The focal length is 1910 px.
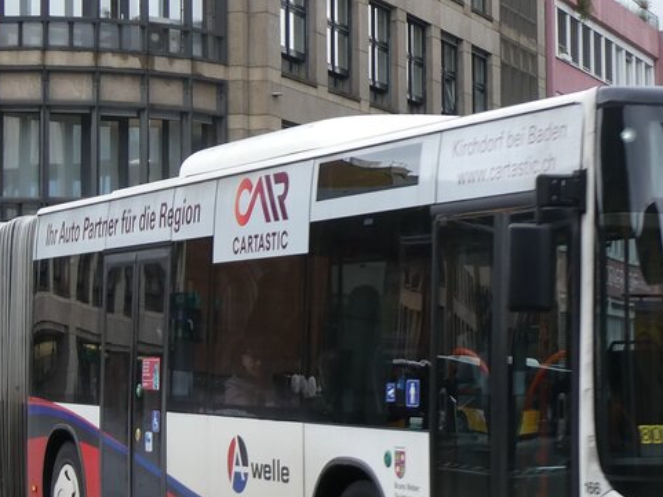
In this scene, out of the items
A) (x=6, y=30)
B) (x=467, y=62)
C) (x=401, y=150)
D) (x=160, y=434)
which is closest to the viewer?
(x=401, y=150)

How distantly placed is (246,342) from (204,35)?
77.2 ft

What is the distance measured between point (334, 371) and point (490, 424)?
1.91m

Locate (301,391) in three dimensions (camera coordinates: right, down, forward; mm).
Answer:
(-182, 867, 11613)

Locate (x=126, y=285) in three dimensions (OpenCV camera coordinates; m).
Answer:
(-1.56, 0.28, 14.71)

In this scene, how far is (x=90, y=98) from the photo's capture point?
34.2 meters

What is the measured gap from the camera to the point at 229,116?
35530mm

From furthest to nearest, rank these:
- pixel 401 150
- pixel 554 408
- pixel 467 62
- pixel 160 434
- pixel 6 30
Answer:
pixel 467 62, pixel 6 30, pixel 160 434, pixel 401 150, pixel 554 408

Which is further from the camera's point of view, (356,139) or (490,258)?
(356,139)

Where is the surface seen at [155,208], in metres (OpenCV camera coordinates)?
(-1.30, -0.30, 14.19)

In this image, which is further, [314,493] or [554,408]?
[314,493]

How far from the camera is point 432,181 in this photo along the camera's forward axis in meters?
10.2

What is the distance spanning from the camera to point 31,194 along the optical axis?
34272 mm

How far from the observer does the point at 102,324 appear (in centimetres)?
1518

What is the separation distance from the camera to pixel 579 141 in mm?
8811

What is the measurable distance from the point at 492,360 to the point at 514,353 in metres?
0.21

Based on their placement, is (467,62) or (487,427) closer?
(487,427)

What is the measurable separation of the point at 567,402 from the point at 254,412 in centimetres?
389

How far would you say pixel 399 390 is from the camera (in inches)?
409

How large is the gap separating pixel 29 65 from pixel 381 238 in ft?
79.5

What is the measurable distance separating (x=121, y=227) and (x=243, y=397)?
282 centimetres

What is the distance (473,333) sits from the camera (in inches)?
380

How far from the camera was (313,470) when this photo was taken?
37.3 ft
